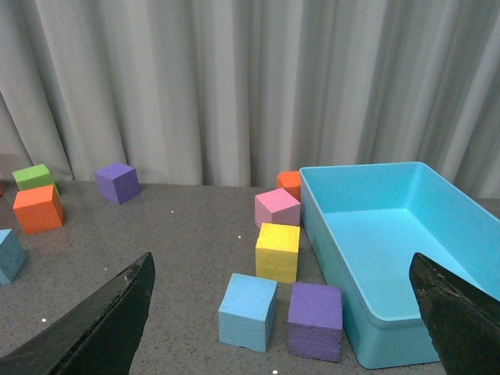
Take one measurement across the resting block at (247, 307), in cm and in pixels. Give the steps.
Physical size ≈ 8.1 cm
Opposite edges: (239, 345), (254, 277)
Size in the image = √((254 - 239)² + (345 - 277)²) = 70 px
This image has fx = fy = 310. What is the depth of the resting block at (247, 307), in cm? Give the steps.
Distance from the camera = focal length × physical size / size in the image = 310 × 8.1 / 70 = 35.9 cm
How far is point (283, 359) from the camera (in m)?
0.357
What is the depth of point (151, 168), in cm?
71.7
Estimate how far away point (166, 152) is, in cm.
67.5
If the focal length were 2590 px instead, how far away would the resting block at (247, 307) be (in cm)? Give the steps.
Distance from the camera = focal length × physical size / size in the image = 2590 × 8.1 / 70 = 299.7 cm
